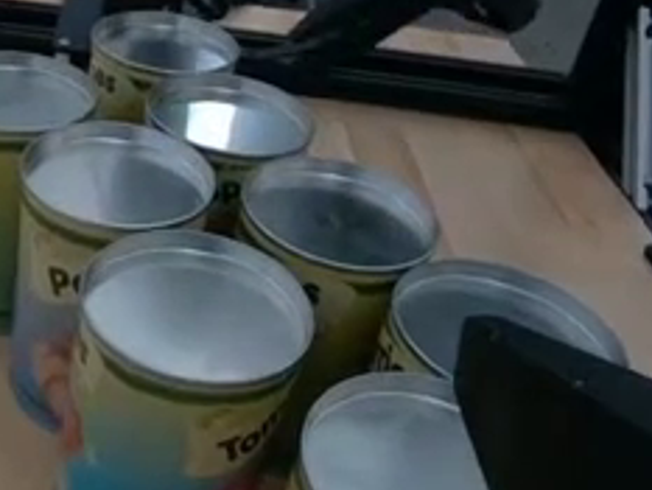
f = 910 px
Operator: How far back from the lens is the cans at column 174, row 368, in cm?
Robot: Roughly 24.0 cm.
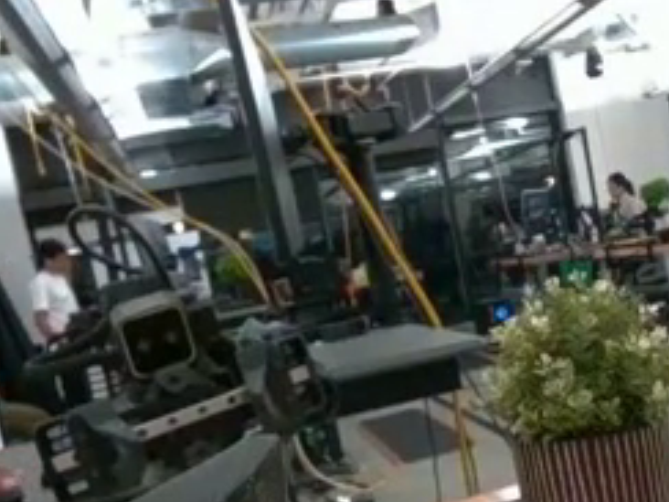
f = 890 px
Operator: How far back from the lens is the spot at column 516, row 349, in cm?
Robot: Roughly 68.1 cm.
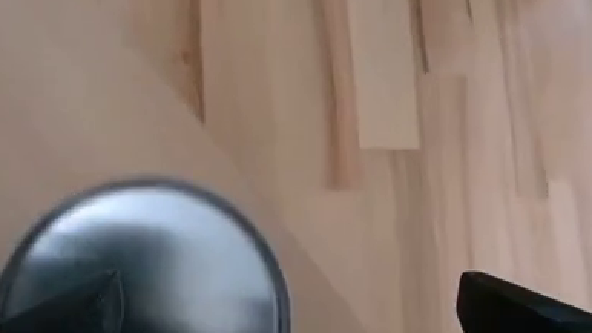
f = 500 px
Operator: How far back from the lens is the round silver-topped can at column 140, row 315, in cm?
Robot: Roughly 11.0 cm.
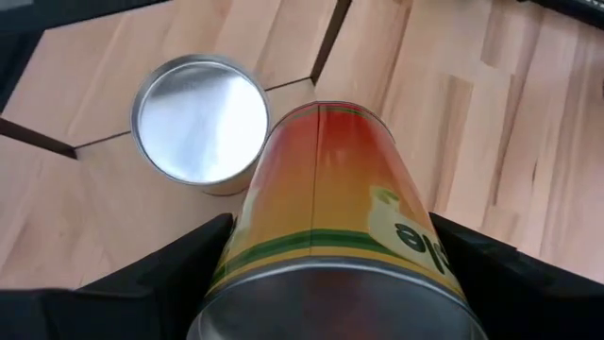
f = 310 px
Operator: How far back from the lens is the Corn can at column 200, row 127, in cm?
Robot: Roughly 15.1 cm.
